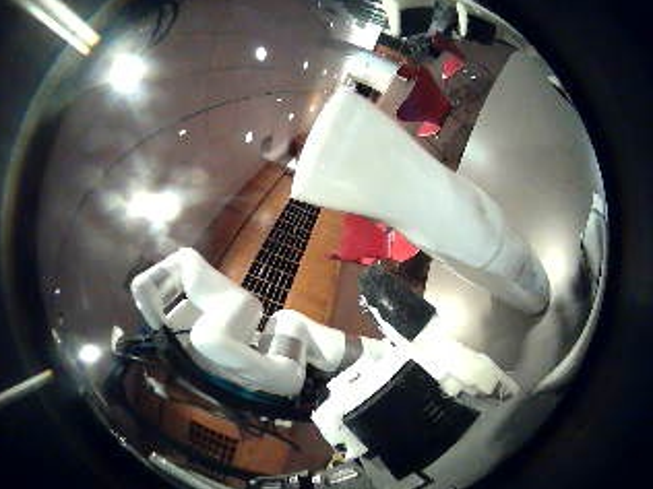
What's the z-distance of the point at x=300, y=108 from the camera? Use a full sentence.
The camera depth at the point at x=300, y=108 is 369 cm.
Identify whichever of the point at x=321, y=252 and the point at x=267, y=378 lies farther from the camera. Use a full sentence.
Of the two, the point at x=321, y=252 and the point at x=267, y=378, the farther is the point at x=321, y=252.
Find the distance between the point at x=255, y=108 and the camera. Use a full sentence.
In this image, the depth of the point at x=255, y=108 is roughly 223 cm.
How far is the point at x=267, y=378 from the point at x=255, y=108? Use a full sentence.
A straight line from the point at x=267, y=378 to the point at x=255, y=108 would be 376 cm long.
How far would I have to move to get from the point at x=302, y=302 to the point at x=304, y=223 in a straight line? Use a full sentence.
The vector from the point at x=302, y=302 to the point at x=304, y=223 has a length of 184 cm.
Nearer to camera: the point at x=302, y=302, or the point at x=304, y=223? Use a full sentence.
Comparing the point at x=302, y=302 and the point at x=304, y=223, the smaller distance from the camera belongs to the point at x=302, y=302.
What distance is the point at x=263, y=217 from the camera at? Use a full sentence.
The distance between the lens and the point at x=263, y=217 is 346 cm.
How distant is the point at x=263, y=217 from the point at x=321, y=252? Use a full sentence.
The vector from the point at x=321, y=252 to the point at x=263, y=217 has a length of 157 cm.
